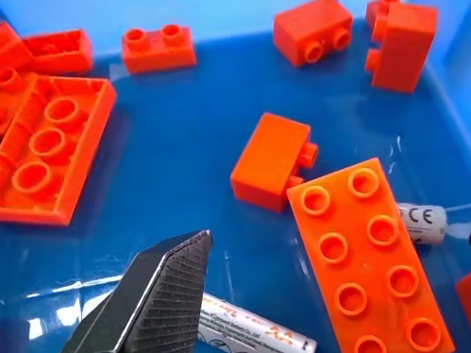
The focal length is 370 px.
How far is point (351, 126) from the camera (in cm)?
15.2
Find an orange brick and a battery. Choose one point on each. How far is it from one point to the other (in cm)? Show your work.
Orange brick: pixel (371, 267), depth ≈ 10.6 cm
Battery: pixel (258, 340), depth ≈ 10.4 cm
Gap across the image ≈ 3.8 cm
Depth gap = 10.6 - 10.4 = 0.2 cm
Total distance = sqrt(gap across the image^2 + depth gap^2) = sqrt(3.8^2 + 0.2^2) = 3.8 cm
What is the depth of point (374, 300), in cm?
10.4
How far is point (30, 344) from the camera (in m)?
0.11
